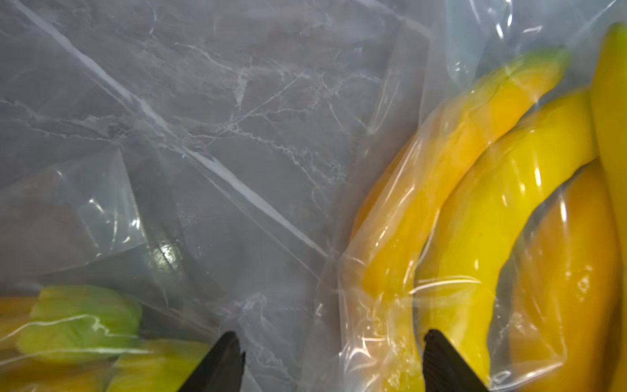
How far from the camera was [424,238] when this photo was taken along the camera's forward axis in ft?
0.464

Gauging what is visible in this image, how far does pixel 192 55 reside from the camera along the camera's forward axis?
17.2cm

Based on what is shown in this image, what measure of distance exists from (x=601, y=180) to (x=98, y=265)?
0.235 metres

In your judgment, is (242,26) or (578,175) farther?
(242,26)

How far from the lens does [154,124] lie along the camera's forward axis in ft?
0.553

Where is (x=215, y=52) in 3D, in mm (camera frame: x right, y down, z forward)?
(-52, -73, 172)

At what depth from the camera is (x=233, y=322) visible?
16.1 centimetres

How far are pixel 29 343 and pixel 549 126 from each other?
0.223m

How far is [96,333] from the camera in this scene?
12.9cm

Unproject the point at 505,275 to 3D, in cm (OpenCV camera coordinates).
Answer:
(9.8, 3.7, 16.0)

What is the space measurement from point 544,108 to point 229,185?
0.523 ft

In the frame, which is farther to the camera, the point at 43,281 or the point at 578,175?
the point at 43,281

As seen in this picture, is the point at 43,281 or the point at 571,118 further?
the point at 43,281

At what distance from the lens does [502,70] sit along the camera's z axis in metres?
0.151

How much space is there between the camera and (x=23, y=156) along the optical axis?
167mm

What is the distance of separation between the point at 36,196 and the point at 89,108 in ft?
0.152

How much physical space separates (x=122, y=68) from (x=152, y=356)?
0.132m

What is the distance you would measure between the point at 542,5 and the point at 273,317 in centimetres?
22.5

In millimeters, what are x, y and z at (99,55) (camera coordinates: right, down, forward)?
(-111, -70, 172)

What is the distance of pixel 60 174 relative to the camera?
0.166 m

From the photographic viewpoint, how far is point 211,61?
172mm
